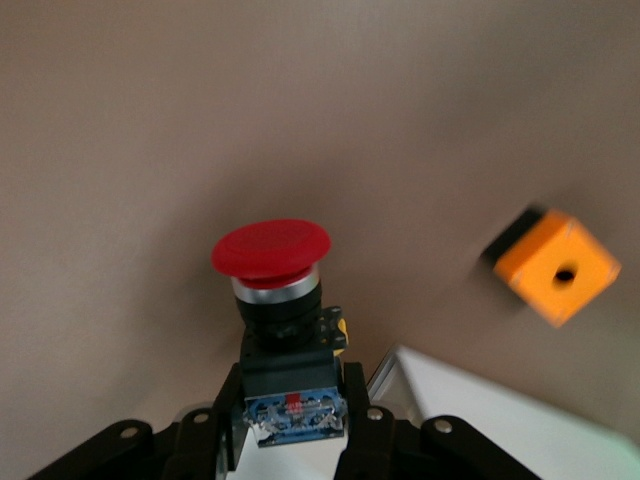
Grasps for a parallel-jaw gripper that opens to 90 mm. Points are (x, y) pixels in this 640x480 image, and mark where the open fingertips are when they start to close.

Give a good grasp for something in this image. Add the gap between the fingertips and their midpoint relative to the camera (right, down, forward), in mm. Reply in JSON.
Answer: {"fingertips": [[527, 308], [594, 241]], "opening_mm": 90, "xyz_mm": [235, 34, 381]}

